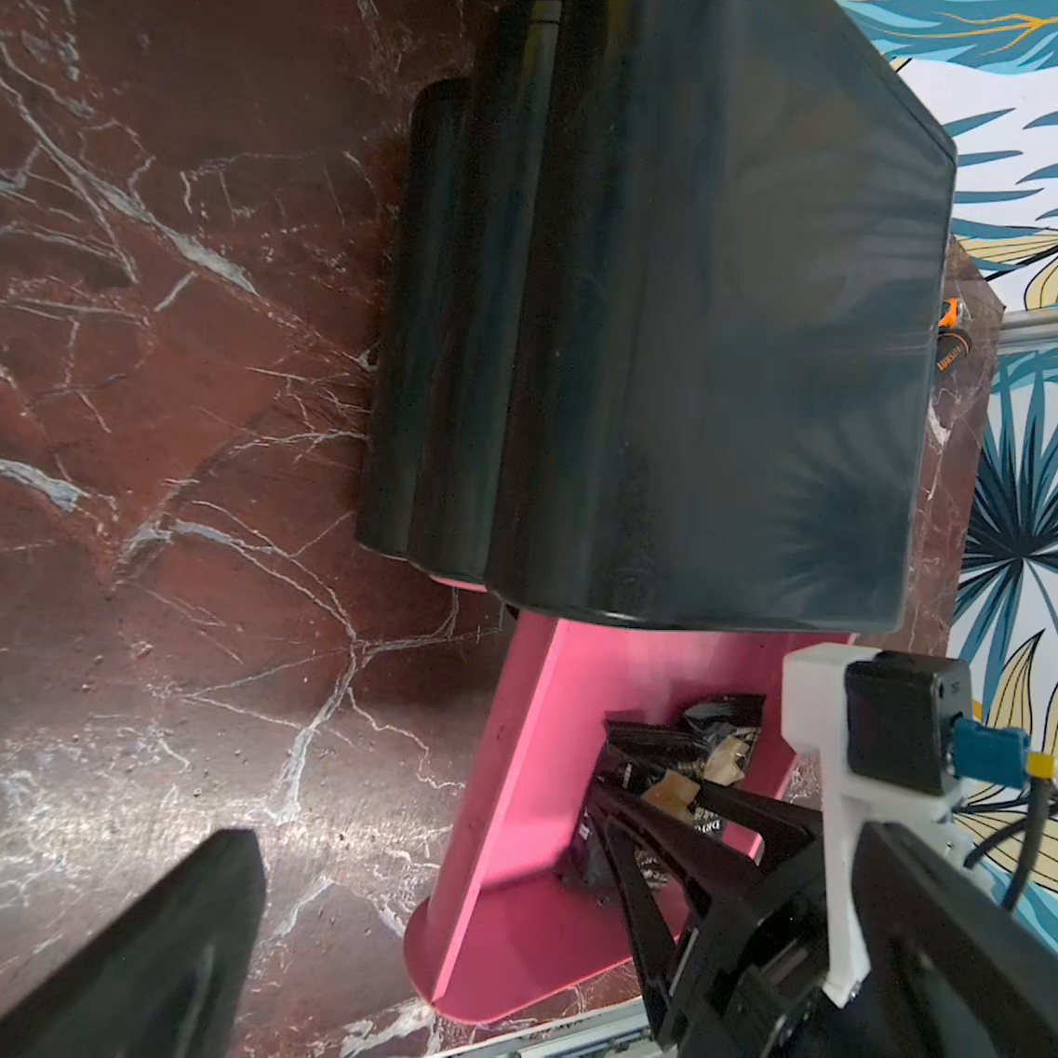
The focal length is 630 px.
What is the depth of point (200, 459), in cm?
26.3
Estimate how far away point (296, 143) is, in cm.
27.9
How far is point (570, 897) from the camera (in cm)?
27.2
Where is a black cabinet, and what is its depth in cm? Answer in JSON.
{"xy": [710, 328], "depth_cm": 17.8}
